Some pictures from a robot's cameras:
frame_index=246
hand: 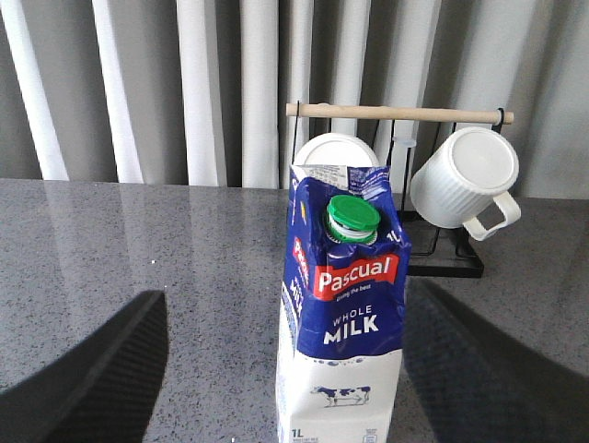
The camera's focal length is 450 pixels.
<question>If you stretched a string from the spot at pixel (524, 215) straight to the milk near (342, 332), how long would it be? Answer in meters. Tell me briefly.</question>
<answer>~0.517 metres</answer>
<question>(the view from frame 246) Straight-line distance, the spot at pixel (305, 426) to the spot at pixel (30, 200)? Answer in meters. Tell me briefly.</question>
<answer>0.527 metres or so.</answer>
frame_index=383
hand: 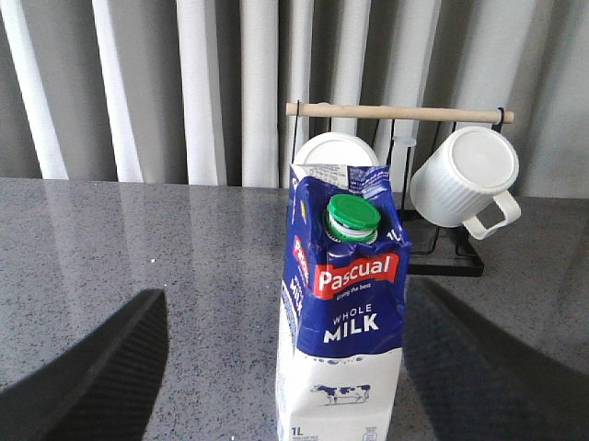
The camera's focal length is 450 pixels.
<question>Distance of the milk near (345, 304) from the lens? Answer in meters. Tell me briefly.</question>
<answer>0.250 metres or so.</answer>
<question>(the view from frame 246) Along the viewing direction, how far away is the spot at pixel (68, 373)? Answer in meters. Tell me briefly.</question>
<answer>About 0.074 metres.</answer>
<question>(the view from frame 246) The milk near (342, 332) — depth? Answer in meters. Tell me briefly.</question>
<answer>Roughly 0.257 metres from the viewpoint.</answer>
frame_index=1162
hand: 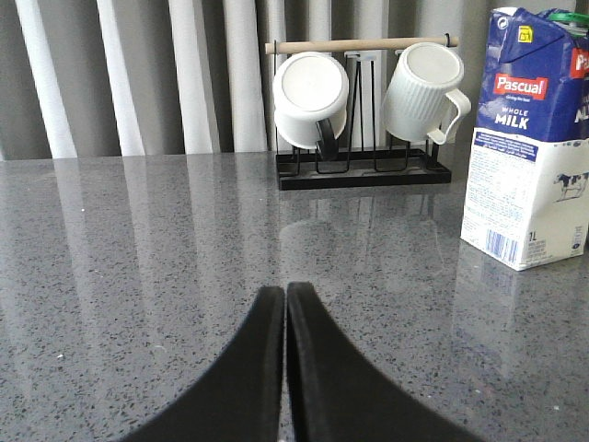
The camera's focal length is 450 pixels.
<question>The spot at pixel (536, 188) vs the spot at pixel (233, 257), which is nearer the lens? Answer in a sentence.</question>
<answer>It's the spot at pixel (536, 188).</answer>
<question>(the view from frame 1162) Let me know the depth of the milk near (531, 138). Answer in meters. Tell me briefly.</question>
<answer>Looks like 0.347 metres.</answer>
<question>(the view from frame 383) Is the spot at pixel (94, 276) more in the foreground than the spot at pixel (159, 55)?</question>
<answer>yep</answer>
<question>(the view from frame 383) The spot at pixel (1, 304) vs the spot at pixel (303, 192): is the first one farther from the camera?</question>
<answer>yep</answer>
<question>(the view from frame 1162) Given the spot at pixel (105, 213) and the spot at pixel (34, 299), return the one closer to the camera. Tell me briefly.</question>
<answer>the spot at pixel (34, 299)</answer>
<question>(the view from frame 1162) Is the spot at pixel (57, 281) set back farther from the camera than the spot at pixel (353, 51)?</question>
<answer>nope</answer>
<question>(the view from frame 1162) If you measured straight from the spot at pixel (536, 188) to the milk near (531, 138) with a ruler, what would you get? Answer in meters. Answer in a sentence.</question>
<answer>It comes to 0.039 metres.</answer>
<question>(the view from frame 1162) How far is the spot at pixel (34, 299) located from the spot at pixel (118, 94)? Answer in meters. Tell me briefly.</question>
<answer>Roughly 0.452 metres in a straight line.</answer>
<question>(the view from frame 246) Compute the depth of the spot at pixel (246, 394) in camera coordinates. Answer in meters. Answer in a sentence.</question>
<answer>I'd say 0.371 metres.</answer>
